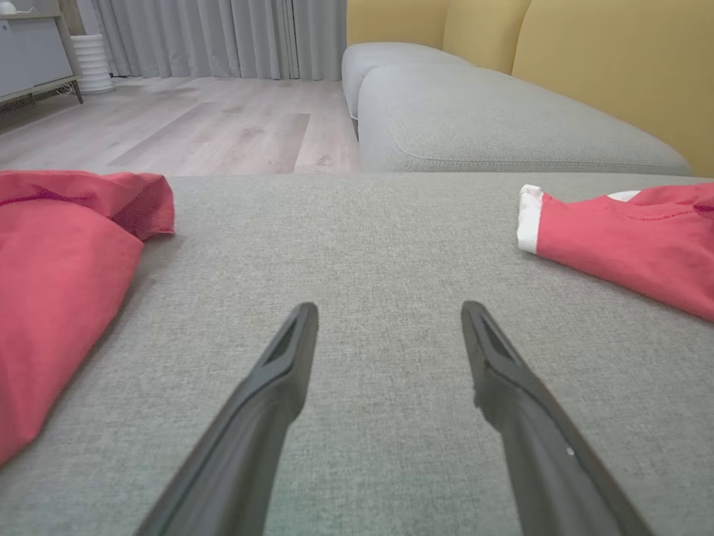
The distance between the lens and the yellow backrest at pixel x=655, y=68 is 72.7cm.
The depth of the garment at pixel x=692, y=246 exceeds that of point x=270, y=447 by 11.4cm.
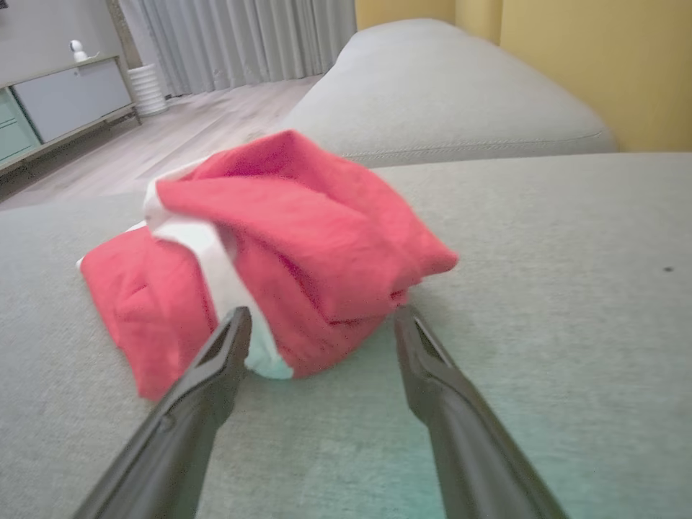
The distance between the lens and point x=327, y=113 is 65.5cm.
